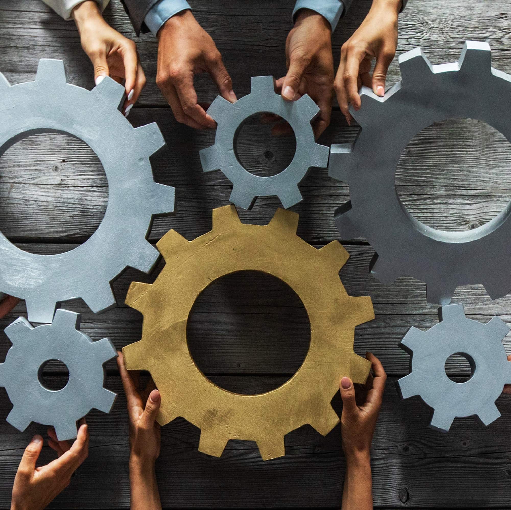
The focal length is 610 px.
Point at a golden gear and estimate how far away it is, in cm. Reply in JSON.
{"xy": [223, 262], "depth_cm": 93.7}
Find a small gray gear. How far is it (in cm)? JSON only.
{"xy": [232, 128], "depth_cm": 91.3}
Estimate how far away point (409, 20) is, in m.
1.078
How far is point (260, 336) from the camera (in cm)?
105.7
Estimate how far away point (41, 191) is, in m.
1.059
